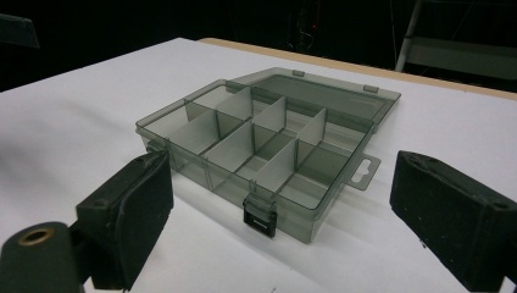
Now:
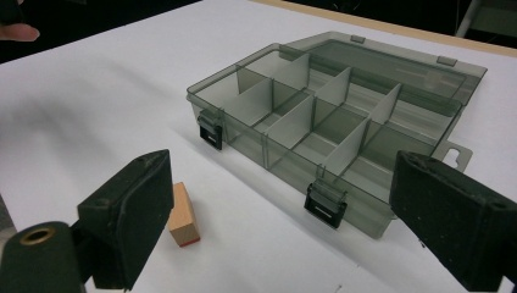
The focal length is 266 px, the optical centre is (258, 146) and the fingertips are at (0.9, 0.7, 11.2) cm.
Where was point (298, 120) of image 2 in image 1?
[237, 144]
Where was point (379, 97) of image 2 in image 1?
[313, 121]
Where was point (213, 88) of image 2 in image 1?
[163, 121]
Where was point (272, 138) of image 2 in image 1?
[212, 161]
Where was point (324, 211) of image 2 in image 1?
[261, 223]
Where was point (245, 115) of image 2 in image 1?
[192, 144]
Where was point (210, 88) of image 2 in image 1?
[159, 121]
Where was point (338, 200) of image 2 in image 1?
[268, 210]
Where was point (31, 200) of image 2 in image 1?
out of view
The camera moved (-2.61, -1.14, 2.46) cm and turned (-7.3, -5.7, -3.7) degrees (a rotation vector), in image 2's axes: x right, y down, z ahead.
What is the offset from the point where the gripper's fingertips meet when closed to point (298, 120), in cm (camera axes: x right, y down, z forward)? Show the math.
Same point in image 1: (237, 144)
Lens distortion: small
Corrected for the turn = (237, 144) rotated by (7.3, 5.7, 3.7) degrees = (265, 109)
Parallax in x = 265 - 298 = -33 px
Pixels from centre = 265 - 258 = 7 px
Depth = (focal length * move right - pixels from centre * move ahead) / parallax = (266 * (-2.61) - 7 * 2.46) / (-33) = (-694.26 - 17.22) / (-33) = -711.48 / (-33) = 21.6 cm
Right of the camera = (x - centre x) * depth / focal length = (298 - 258) * 21.6 / 266 = 3.2 cm
Down from the camera = (y - centre y) * depth / focal length = (120 - 146) * 21.6 / 266 = -2.1 cm
From the fingertips = (right, down, depth) - fingertips = (3.2, -2.1, 21.6) - (0.9, 0.7, 11.2) = (2.3, -2.8, 10.4) cm
Would the fingertips close on that exact spot? no
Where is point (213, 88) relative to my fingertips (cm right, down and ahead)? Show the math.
Same point in image 1: (163, 121)
Lens distortion: small
Corrected for the turn = (163, 121) rotated by (7.3, 5.7, 3.7) degrees = (193, 82)
Parallax in x = 193 - 213 = -20 px
Pixels from centre = 193 - 258 = -65 px
Depth = (focal length * move right - pixels from centre * move ahead) / parallax = (266 * (-2.61) - (-65) * 2.46) / (-20) = (-694.26 - (-159.9)) / (-20) = -534.36 / (-20) = 26.7 cm
Right of the camera = (x - centre x) * depth / focal length = (213 - 258) * 26.7 / 266 = -4.5 cm
Down from the camera = (y - centre y) * depth / focal length = (88 - 146) * 26.7 / 266 = -5.8 cm
From the fingertips = (right, down, depth) - fingertips = (-4.5, -5.8, 26.7) - (0.9, 0.7, 11.2) = (-5.4, -6.5, 15.5) cm
Would the fingertips close on that exact spot? no
